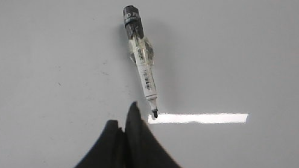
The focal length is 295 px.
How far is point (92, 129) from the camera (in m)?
0.35
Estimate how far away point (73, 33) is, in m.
0.38
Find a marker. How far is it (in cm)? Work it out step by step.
Pixel: (140, 61)
Opposite edges: (129, 5), (157, 117)
Size in pixels = sqrt((157 - 129)^2 + (117 - 5)^2) = 115 px
Actual size: about 13.7 cm
Depth = focal length * actual size / size in pixels = 295 * 13.7 / 115 = 35.1 cm
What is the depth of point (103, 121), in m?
0.35
